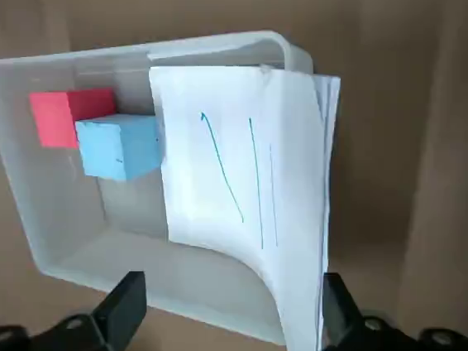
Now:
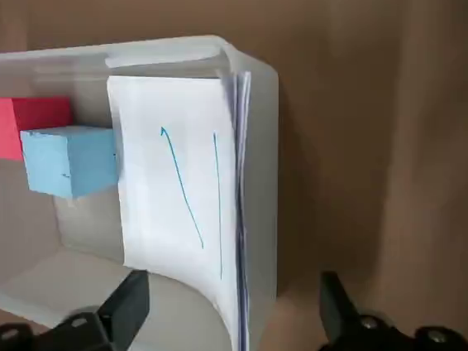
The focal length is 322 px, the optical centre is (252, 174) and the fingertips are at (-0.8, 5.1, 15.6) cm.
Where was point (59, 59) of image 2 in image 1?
[105, 56]
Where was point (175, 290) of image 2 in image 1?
[219, 261]
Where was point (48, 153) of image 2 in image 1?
[103, 141]
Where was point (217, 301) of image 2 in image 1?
[259, 269]
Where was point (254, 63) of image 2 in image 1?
[297, 52]
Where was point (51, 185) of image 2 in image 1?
[106, 169]
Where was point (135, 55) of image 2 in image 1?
[178, 49]
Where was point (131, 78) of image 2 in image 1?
[170, 68]
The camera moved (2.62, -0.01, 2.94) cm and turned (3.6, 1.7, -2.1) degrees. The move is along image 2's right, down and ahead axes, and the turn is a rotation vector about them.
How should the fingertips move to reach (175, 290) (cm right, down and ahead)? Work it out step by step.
In image 1: (219, 261)
Lens distortion: small
Corrected for the turn = (219, 261) rotated by (-3.6, -1.7, 2.1) degrees = (205, 282)
Disparity in x = 205 - 175 = 30 px
Pixels from centre = 205 - 252 = -47 px
Depth = (focal length * move right - pixels from centre * move ahead) / disparity = (322 * 2.62 - (-47) * 2.94) / 30 = (843.64 - (-138.18)) / 30 = 981.82 / 30 = 32.7 cm
Right of the camera = (x - centre x) * depth / focal length = (175 - 252) * 32.7 / 322 = -7.8 cm
Down from the camera = (y - centre y) * depth / focal length = (290 - 174) * 32.7 / 322 = 11.8 cm
From the fingertips = (right, down, depth) - fingertips = (-7.8, 11.8, 32.7) - (-0.8, 5.1, 15.6) = (-7.0, 6.7, 17.1) cm
Between the fingers? no
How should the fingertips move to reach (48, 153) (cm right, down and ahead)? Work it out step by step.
In image 1: (103, 141)
Lens distortion: small
Corrected for the turn = (103, 141) rotated by (-3.6, -1.7, 2.1) degrees = (93, 155)
Disparity in x = 93 - 48 = 45 px
Pixels from centre = 93 - 252 = -159 px
Depth = (focal length * move right - pixels from centre * move ahead) / disparity = (322 * 2.62 - (-159) * 2.94) / 45 = (843.64 - (-467.46)) / 45 = 1311.1 / 45 = 29.1 cm
Right of the camera ≈ -18.7 cm
Down from the camera ≈ -1.9 cm
From the fingertips = (right, down, depth) - fingertips = (-18.7, -1.9, 29.1) - (-0.8, 5.1, 15.6) = (-17.9, -7.0, 13.5) cm
Between the fingers? no
